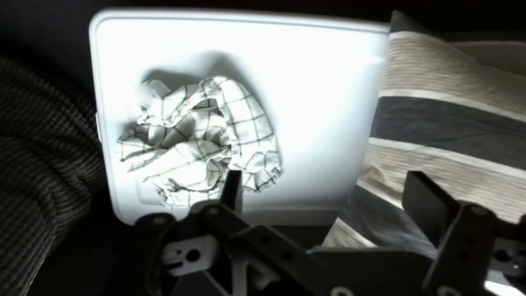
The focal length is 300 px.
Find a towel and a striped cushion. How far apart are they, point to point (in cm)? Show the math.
Towel: pixel (201, 136), depth: about 52.5 cm
Striped cushion: pixel (448, 130), depth: about 41.4 cm
Difference in the image plane: about 36.1 cm
Depth difference = 52.5 - 41.4 = 11.1 cm
Straight-line distance = sqrt(difference in the image plane^2 + depth difference^2) = sqrt(36.1^2 + 11.1^2) = 37.8 cm
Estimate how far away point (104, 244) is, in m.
0.60
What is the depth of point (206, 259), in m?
0.12
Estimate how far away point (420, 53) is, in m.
0.44
